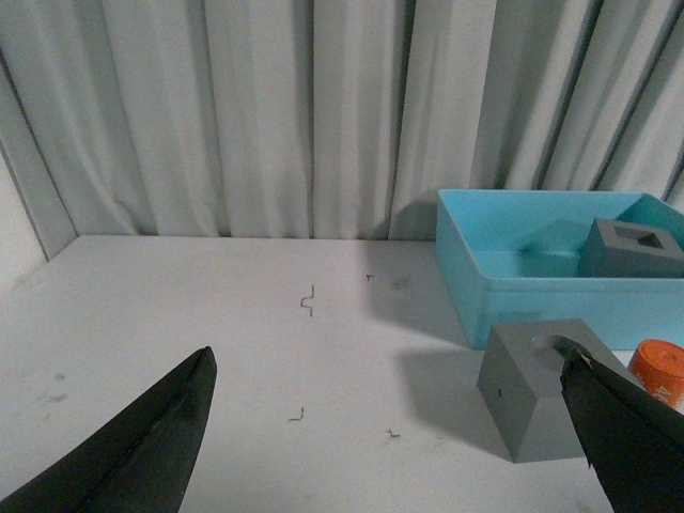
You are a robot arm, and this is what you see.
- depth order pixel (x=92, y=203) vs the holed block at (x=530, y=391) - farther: pixel (x=92, y=203)
